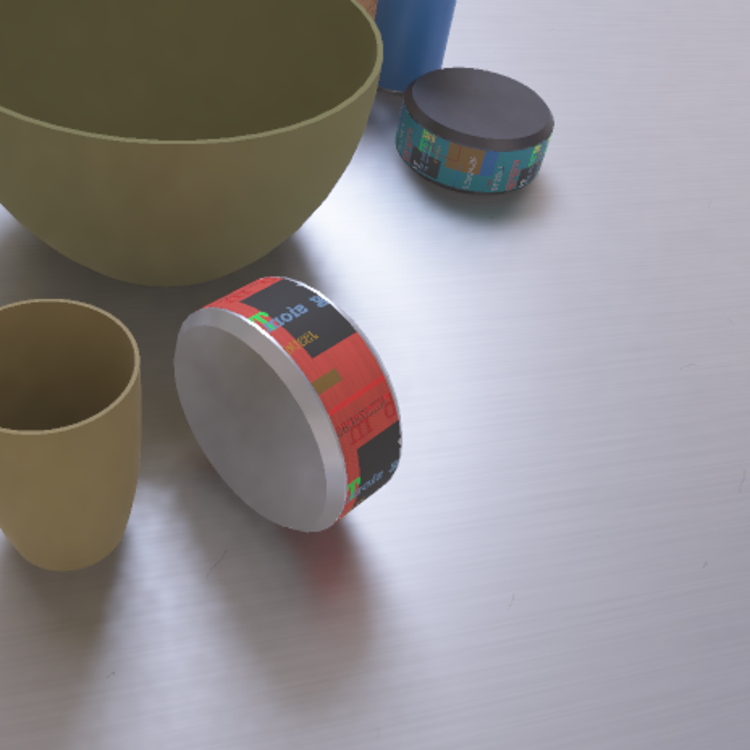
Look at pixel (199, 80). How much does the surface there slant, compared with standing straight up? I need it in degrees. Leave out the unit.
27

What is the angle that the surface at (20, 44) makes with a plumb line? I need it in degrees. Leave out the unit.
16

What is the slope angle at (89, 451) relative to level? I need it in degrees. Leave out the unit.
89

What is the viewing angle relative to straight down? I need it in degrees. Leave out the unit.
45

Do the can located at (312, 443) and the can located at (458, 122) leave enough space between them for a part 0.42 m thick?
No.

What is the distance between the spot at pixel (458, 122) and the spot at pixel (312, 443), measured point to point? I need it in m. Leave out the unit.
0.27

